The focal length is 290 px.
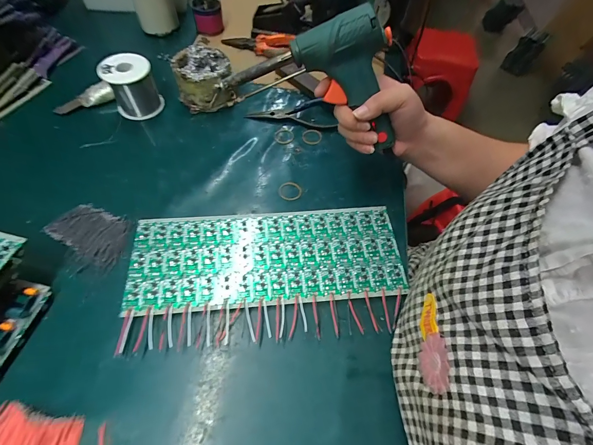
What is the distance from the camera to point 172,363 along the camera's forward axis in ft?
0.949

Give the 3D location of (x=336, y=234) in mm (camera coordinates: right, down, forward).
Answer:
(49, 15, 358)

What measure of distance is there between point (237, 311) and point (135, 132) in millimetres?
337

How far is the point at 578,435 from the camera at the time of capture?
0.130 m

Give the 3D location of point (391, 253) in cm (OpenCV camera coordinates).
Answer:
(11.4, 3.7, 34.8)

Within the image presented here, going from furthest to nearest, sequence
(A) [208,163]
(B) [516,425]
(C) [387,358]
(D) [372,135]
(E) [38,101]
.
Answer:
(E) [38,101], (A) [208,163], (D) [372,135], (C) [387,358], (B) [516,425]

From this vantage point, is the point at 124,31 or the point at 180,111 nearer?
the point at 180,111

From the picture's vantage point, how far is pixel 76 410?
26.6 cm

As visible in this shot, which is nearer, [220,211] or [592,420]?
[592,420]

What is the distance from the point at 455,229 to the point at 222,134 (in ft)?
1.134

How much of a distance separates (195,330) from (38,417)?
14.3 cm

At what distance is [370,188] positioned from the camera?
0.404m

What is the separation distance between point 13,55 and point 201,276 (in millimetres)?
498

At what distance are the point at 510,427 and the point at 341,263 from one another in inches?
8.02

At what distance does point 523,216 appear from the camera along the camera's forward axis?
0.202 metres

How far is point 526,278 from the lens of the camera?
6.73 inches

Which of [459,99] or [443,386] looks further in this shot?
[459,99]

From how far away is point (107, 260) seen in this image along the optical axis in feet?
1.111

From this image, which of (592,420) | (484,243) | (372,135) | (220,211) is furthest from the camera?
(220,211)

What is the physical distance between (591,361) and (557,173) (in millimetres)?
134

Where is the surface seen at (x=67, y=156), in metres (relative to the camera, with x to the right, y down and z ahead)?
(-0.336, -0.096, 0.427)

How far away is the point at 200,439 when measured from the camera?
10.26 inches

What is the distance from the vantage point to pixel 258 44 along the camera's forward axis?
1.793 ft
